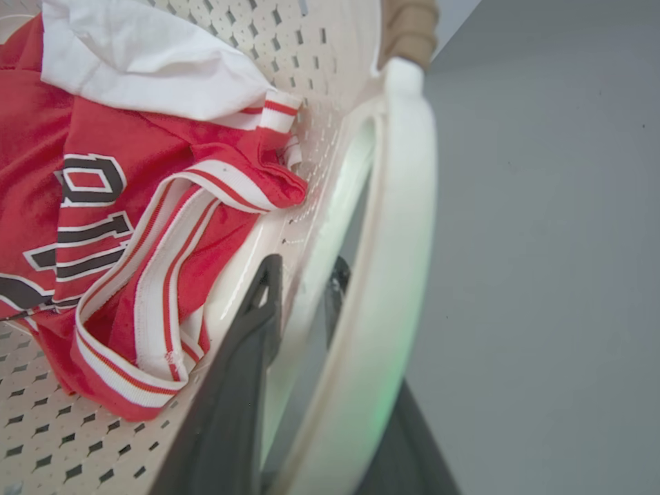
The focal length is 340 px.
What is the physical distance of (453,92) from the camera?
0.467 meters

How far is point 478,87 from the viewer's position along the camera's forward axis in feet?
1.544

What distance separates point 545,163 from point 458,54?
0.614ft

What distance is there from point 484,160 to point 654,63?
302 millimetres

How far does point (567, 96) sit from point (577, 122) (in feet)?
0.123

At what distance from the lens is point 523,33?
1.575 feet

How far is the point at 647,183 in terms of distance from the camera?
0.484m

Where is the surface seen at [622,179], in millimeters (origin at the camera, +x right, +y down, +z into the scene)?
(391, -91, 480)

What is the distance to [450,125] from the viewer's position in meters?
0.462

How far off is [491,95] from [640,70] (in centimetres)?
22.7

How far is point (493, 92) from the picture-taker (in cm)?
47.2

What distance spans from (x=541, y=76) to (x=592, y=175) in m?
0.149

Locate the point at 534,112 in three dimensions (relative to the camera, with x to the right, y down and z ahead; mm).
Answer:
(273, -182, 476)

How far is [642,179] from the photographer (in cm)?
48.4

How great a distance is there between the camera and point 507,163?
18.23 inches

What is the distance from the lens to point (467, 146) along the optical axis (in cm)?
46.2

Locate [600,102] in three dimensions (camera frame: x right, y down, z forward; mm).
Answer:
(370, -199, 486)
